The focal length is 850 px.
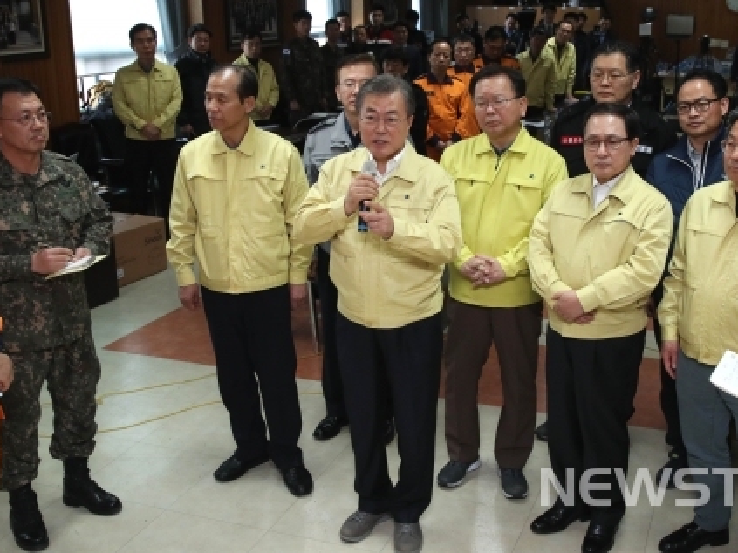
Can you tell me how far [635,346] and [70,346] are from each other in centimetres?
192

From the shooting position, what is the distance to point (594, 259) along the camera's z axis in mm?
2662

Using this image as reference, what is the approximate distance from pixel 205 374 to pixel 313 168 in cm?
141

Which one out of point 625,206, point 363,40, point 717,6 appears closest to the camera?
point 625,206

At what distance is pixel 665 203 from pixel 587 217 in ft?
0.81

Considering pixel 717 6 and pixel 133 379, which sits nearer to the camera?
pixel 133 379

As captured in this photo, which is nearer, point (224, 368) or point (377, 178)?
point (377, 178)

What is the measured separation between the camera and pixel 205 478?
342 cm

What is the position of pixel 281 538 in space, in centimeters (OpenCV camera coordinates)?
(-30, 92, 300)

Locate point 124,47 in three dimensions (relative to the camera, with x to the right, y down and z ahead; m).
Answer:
(-2.42, -2.27, 8.57)

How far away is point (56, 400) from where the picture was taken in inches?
120

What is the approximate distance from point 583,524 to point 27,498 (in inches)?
76.6

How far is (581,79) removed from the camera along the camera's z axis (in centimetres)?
1179

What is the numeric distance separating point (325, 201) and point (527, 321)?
34.6 inches

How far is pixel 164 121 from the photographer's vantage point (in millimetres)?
6686

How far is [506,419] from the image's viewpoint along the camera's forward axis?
319 centimetres

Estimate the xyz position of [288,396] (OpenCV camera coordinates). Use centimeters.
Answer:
(-31, 46, 326)

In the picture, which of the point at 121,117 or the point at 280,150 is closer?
the point at 280,150

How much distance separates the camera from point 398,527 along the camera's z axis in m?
2.92

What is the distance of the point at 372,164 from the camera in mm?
2689

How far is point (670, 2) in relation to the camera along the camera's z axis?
16444mm

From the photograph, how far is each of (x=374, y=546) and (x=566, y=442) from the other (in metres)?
0.75

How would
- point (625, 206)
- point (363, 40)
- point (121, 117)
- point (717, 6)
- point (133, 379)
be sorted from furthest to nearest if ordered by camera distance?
1. point (717, 6)
2. point (363, 40)
3. point (121, 117)
4. point (133, 379)
5. point (625, 206)
